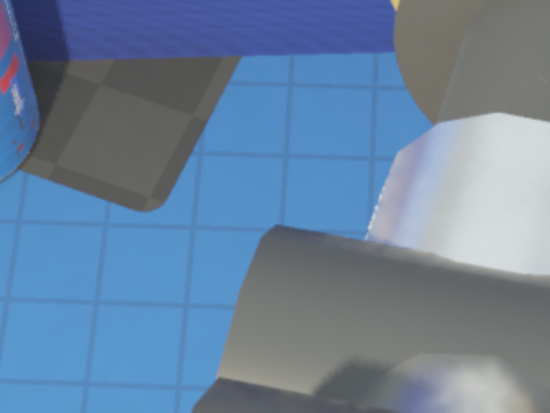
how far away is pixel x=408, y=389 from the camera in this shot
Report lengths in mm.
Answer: 297mm
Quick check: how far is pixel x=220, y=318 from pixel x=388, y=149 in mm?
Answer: 100mm
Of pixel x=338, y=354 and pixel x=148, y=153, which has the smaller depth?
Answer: pixel x=338, y=354
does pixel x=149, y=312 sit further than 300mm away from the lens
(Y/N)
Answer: Y
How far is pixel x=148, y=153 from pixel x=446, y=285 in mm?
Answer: 408mm
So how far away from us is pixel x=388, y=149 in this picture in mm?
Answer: 722mm
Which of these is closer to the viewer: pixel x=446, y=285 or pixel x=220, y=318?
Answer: pixel x=446, y=285
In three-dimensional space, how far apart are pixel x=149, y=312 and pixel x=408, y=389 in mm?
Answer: 397mm
